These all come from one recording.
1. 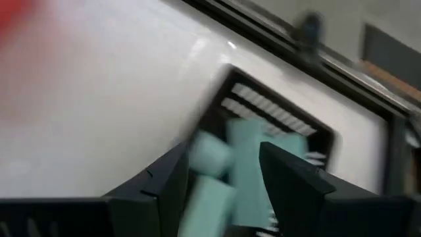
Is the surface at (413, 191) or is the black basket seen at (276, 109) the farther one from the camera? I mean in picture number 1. surface at (413, 191)
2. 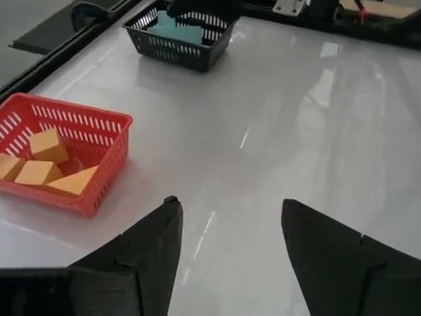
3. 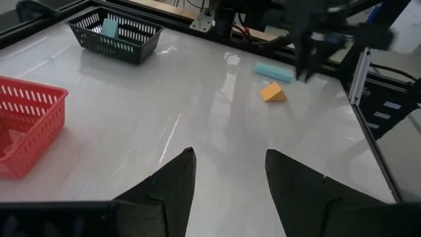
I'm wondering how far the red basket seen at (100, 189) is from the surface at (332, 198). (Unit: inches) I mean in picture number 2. 9.6
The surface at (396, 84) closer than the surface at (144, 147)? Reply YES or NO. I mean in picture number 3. NO
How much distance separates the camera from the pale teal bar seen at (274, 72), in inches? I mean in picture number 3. 20.0
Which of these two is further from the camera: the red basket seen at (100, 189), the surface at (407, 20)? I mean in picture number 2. surface at (407, 20)
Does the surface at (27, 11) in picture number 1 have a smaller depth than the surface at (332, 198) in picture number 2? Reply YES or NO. YES
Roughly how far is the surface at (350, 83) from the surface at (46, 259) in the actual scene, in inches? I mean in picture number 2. 17.9
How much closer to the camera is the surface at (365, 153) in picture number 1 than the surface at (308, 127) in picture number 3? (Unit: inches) 6.6
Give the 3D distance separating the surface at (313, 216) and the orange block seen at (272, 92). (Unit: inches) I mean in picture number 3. 15.8
